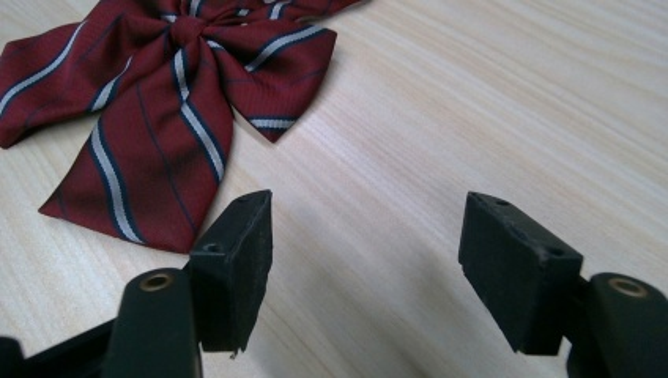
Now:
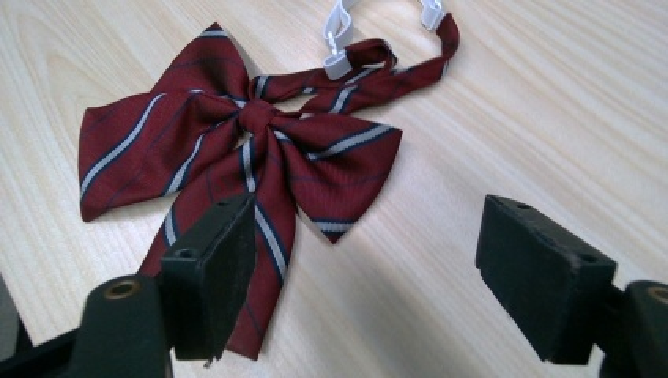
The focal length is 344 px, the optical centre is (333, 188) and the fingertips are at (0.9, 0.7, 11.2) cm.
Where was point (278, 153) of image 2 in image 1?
[211, 59]
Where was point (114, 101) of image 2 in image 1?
[39, 34]
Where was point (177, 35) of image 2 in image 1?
out of view
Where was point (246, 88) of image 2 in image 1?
[178, 6]
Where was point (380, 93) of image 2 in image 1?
[314, 7]
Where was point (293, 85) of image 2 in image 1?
[228, 6]
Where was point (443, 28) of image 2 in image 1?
out of view
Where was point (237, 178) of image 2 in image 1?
[170, 88]
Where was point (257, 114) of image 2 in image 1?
[189, 26]
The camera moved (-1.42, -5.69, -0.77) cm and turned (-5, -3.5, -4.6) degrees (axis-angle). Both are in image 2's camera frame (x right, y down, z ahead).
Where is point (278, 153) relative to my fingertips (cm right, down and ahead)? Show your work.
Match in image 1: (211, 59)
Lens distortion: small
Corrected for the turn = (211, 59) rotated by (5, 3.5, 4.6) degrees = (242, 18)
Disparity in y = 18 − 153 = -135 px
Pixels from centre = 18 − 188 = -170 px
Depth = (focal length × move down − pixels from centre × move ahead) ÷ disparity = (344 × (-5.69) − (-170) × (-0.77)) ÷ (-135) = (-1957.36 − 130.9) ÷ (-135) = -2088.26 ÷ (-135) = 15.5 cm
Right of the camera = (x − centre x) × depth ÷ focal length = (278 − 333) × 15.5 ÷ 344 = -2.5 cm
Down from the camera = (y − centre y) × depth ÷ focal length = (153 − 188) × 15.5 ÷ 344 = -1.6 cm
From the fingertips = (right, down, depth) − fingertips = (-2.5, -1.6, 15.5) − (0.9, 0.7, 11.2) = (-3.4, -2.3, 4.3) cm
Between the fingers? no
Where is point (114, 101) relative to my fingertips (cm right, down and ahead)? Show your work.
Match in image 1: (39, 34)
Lens distortion: small
Corrected for the turn = (39, 34) rotated by (5, 3.5, 4.6) degrees = (75, -18)
Disparity in y = -18 − 101 = -119 px
Pixels from centre = -18 − 188 = -206 px
Depth = (focal length × move down − pixels from centre × move ahead) ÷ disparity = (344 × (-5.69) − (-206) × (-0.77)) ÷ (-119) = (-1957.36 − 158.62) ÷ (-119) = -2115.98 ÷ (-119) = 17.8 cm
Right of the camera ≈ -11.5 cm
Down from the camera ≈ -4.6 cm
From the fingertips = (right, down, depth) − fingertips = (-11.5, -4.6, 17.8) − (0.9, 0.7, 11.2) = (-12.4, -5.3, 6.6) cm
Between the fingers? no
